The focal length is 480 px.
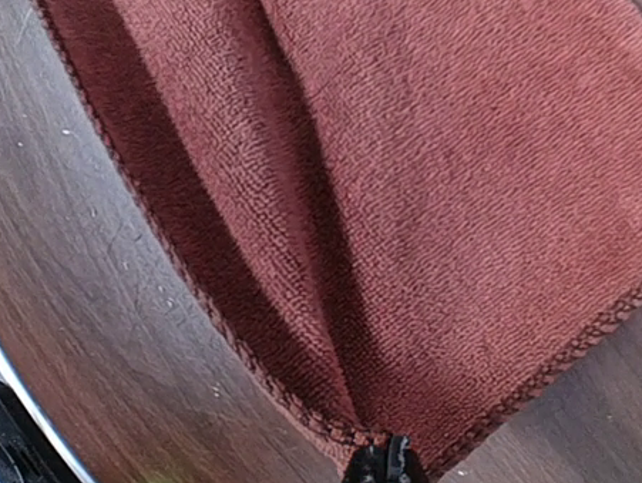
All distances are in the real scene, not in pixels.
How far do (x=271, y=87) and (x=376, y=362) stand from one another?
8.5 cm

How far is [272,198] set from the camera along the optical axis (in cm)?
13.6

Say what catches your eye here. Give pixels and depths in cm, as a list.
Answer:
- towel (414,144): 12.6 cm

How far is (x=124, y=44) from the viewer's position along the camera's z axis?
0.15 m

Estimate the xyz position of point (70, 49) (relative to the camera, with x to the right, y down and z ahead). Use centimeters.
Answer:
(-9.2, -6.6, 14.8)

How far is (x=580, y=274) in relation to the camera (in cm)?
11.8

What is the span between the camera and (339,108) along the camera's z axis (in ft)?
0.43

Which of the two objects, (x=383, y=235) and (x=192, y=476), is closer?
(x=383, y=235)

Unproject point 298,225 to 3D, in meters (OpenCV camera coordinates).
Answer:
(-0.006, -0.004, 0.136)

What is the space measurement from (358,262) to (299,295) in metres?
0.02

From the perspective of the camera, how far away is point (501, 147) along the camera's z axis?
120mm

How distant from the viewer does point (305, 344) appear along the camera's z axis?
0.14 meters

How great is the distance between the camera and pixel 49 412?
20.3 cm

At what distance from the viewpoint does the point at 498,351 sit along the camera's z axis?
127mm

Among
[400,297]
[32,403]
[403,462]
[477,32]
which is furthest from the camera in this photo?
[32,403]

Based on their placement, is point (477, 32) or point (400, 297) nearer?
point (477, 32)

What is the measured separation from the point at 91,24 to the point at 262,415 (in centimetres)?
15.0

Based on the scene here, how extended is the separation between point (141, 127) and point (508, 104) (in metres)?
0.11
